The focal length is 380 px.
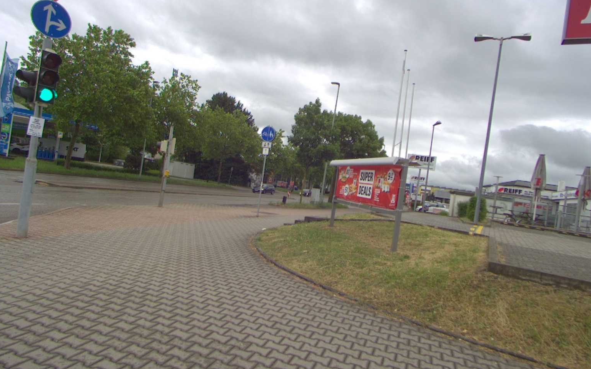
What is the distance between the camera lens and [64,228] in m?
7.63

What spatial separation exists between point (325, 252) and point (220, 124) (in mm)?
48735

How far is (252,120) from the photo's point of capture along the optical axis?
72.6m

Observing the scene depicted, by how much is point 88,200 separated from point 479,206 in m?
15.5

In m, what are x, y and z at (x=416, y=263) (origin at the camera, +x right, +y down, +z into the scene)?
(1.95, 1.23, 6.22)

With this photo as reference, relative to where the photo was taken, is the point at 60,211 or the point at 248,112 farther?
the point at 248,112

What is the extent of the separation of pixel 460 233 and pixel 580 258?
2.46 m

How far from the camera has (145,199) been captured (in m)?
18.6

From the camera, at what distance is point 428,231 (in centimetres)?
913

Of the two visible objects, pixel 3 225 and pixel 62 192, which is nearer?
pixel 3 225

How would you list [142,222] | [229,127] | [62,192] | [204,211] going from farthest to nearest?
[229,127]
[62,192]
[204,211]
[142,222]

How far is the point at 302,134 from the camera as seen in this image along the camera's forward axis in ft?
89.3

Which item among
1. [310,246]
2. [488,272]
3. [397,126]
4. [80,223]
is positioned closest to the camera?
[488,272]

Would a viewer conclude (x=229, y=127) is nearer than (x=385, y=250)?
No

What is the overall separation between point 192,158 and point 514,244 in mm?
70812

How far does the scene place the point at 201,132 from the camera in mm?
45403

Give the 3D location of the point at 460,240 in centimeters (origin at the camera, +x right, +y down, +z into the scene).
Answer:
(357, 117, 836)

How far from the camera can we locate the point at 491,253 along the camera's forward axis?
624 cm

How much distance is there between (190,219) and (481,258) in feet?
26.7

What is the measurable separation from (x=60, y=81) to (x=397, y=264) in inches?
245

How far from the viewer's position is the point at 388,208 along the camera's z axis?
727 centimetres

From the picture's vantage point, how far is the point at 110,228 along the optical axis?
8138 mm

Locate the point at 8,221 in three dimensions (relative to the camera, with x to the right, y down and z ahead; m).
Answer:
(-6.22, 0.77, 8.02)
